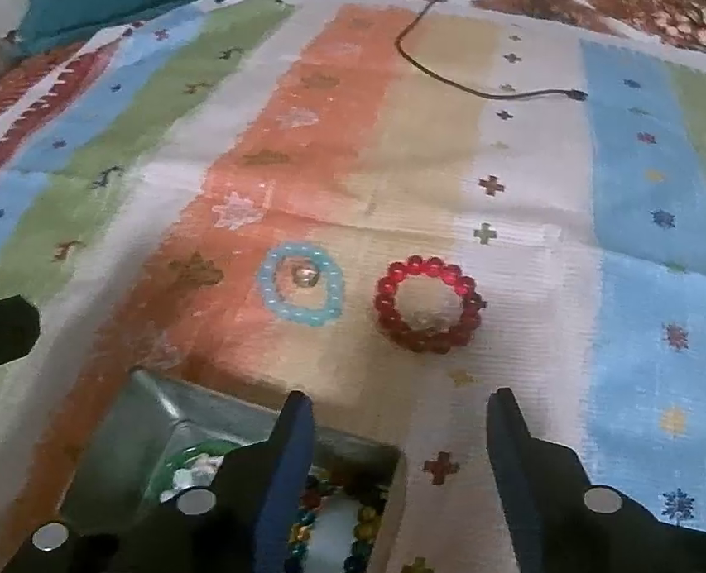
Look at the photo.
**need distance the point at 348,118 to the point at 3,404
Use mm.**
371 millimetres

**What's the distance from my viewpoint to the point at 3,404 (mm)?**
283 millimetres

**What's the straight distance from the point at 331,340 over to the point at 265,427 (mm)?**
91 millimetres

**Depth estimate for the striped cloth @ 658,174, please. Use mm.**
378 millimetres

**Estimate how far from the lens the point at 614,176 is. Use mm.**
379 millimetres

